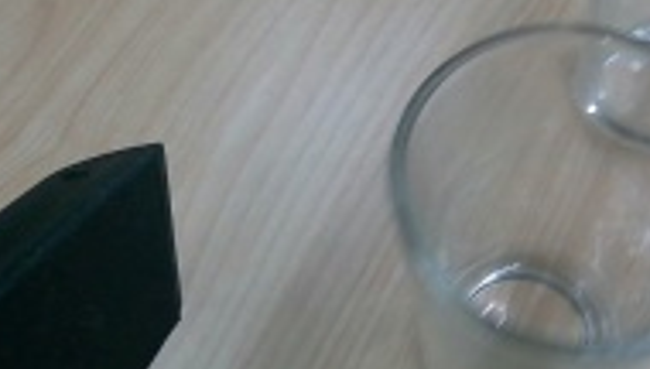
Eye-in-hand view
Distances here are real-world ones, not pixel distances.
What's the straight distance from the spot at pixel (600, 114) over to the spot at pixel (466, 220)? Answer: Approximately 54 mm.
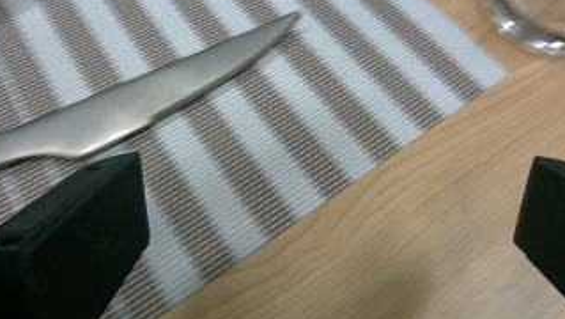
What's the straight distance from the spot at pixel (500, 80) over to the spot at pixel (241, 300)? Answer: Approximately 130 mm.
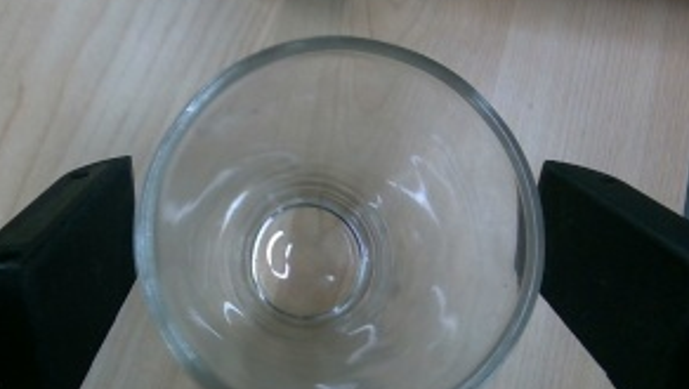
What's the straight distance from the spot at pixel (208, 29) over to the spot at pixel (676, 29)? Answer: Approximately 190 mm.
